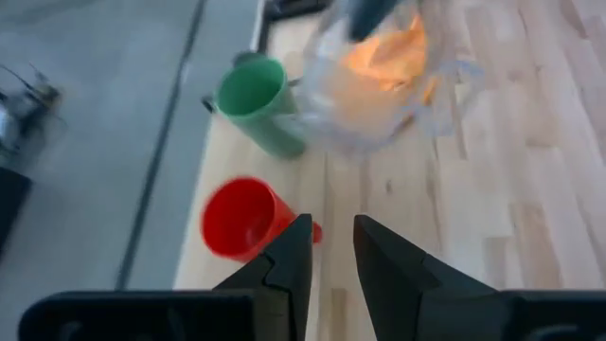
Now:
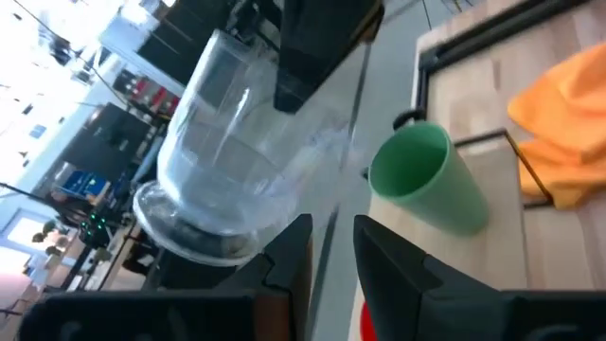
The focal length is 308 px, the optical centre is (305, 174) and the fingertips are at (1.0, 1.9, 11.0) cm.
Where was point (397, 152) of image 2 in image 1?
[240, 80]
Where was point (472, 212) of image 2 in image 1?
[294, 139]
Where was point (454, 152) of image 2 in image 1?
[286, 87]
